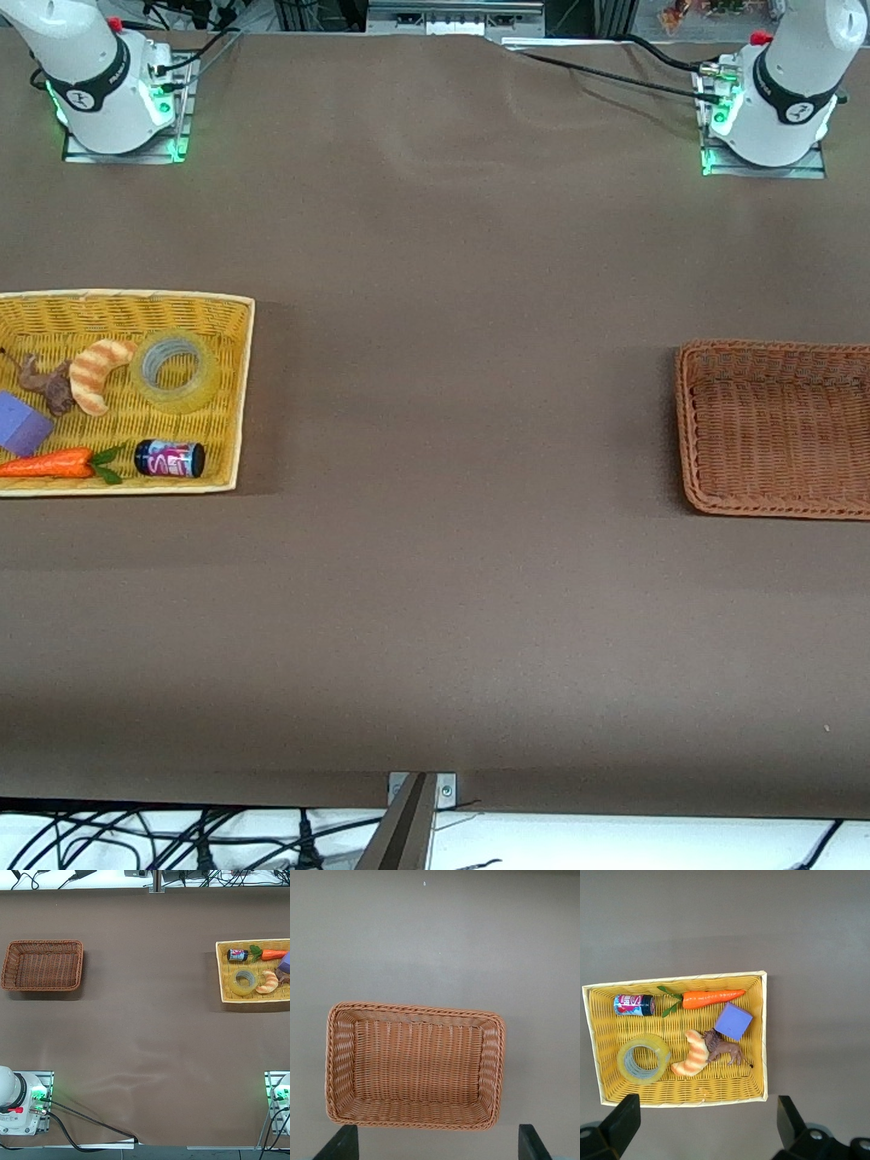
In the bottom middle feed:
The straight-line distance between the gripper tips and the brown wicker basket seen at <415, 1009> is 0.383 m.
